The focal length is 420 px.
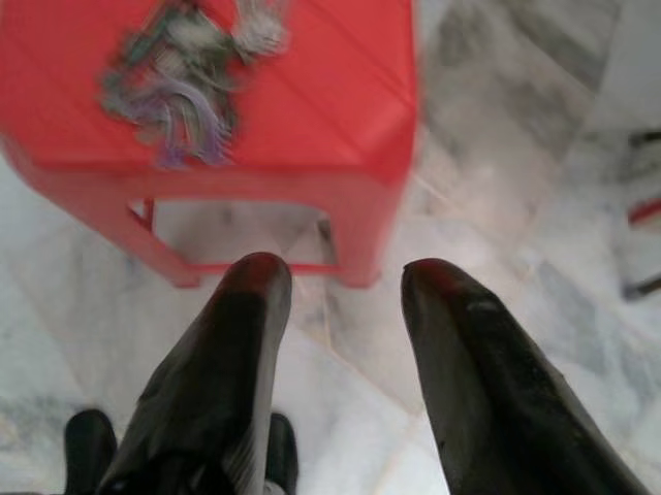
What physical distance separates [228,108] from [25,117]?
0.395ft

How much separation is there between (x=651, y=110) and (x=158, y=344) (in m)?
1.01

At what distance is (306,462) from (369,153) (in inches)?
21.82

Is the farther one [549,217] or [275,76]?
[549,217]

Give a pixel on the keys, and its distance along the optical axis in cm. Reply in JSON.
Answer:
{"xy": [180, 76], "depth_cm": 23.2}

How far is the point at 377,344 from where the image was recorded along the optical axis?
66.3 centimetres

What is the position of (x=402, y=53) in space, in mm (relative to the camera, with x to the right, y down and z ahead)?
(45, -118, 253)

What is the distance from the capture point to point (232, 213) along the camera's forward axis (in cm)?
69.1

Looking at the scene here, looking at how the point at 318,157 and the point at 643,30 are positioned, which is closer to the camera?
the point at 318,157

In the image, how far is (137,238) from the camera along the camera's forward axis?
0.39 metres

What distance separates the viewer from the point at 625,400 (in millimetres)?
663

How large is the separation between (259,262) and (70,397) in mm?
715

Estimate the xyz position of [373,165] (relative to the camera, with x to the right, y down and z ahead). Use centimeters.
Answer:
(2.6, -4.6, 24.2)

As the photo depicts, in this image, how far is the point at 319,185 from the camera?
0.25m

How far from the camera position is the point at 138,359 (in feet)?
2.15

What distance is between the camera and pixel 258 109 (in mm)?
242

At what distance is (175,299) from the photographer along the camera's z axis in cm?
66.9

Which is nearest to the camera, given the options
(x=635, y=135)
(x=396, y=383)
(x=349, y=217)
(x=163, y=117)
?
(x=163, y=117)
